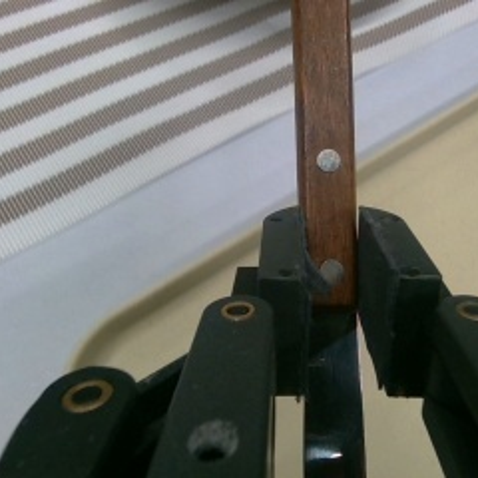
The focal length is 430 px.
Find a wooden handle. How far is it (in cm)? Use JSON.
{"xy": [335, 164], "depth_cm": 10.3}
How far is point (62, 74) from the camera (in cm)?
21.3
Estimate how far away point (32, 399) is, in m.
0.154
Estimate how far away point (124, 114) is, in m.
0.208
